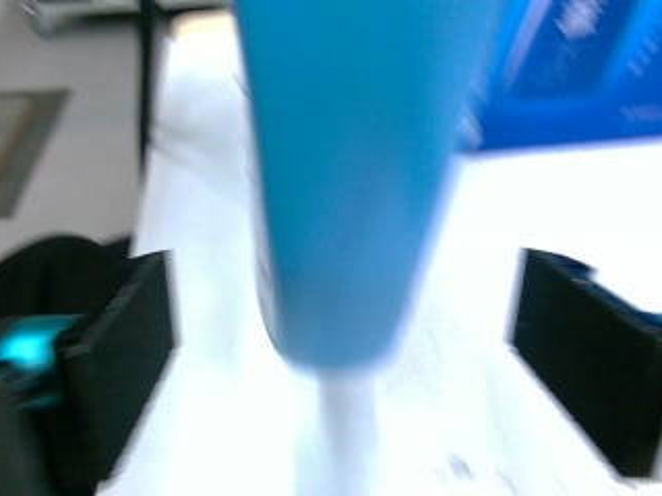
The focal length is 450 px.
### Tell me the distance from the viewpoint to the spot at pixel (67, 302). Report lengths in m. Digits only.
0.339

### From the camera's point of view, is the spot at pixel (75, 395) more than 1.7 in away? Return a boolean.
True

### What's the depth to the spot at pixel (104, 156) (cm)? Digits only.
156.4

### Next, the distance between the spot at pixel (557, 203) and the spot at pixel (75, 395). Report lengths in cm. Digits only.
30.4

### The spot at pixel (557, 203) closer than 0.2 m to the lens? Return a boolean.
False

